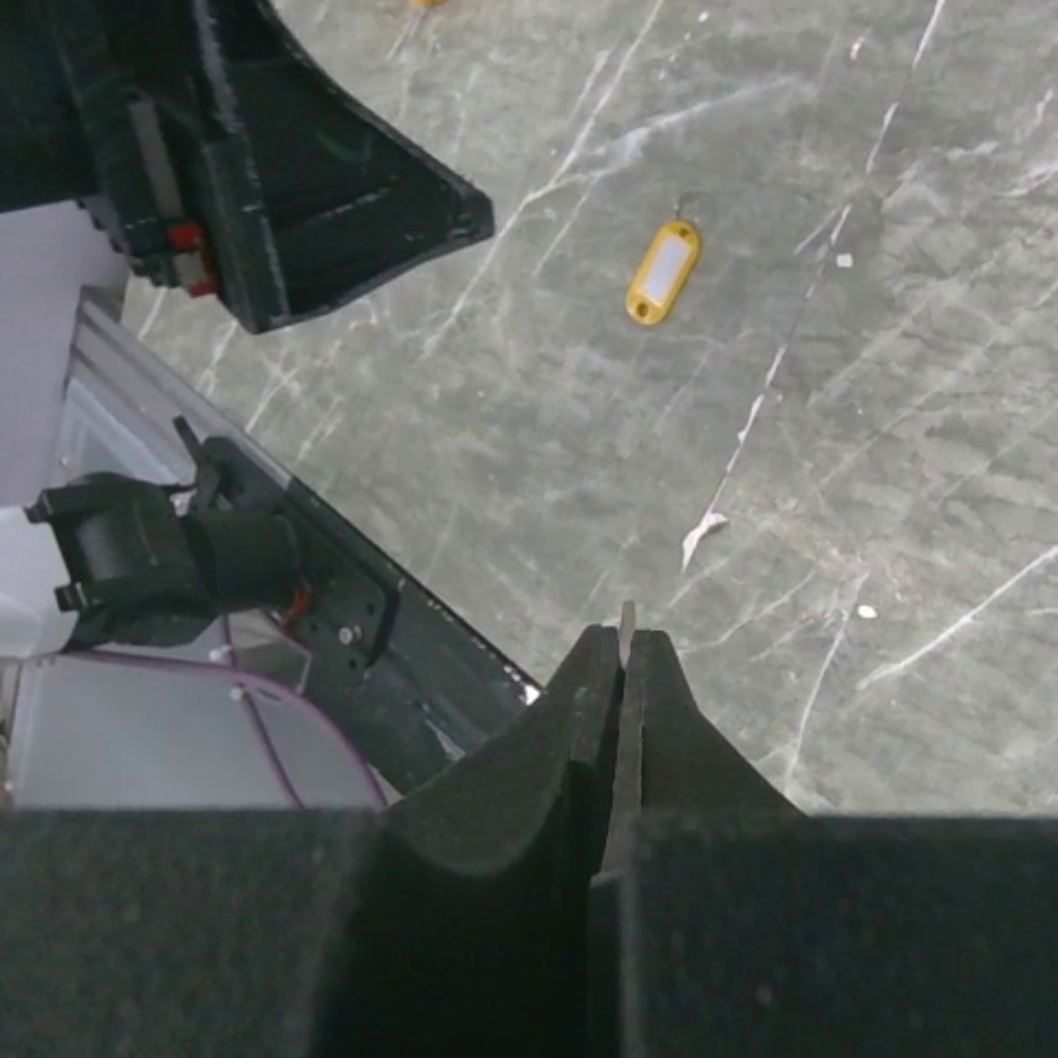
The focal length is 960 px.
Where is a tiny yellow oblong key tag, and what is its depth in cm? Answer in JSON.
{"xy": [668, 263], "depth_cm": 42.9}
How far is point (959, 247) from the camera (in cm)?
36.1
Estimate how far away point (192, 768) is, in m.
0.696
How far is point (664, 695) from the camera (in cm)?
11.0
